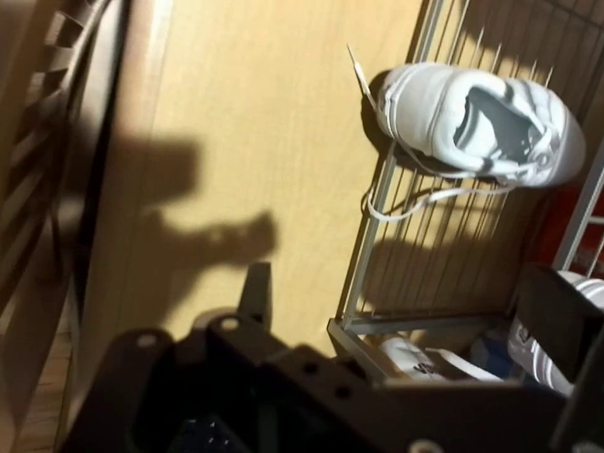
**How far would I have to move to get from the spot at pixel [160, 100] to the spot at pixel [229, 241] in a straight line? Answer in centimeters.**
Approx. 14.1 cm.

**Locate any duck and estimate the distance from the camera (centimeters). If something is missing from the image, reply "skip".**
skip

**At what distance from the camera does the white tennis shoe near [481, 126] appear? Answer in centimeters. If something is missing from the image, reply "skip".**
Approx. 41.5 cm.

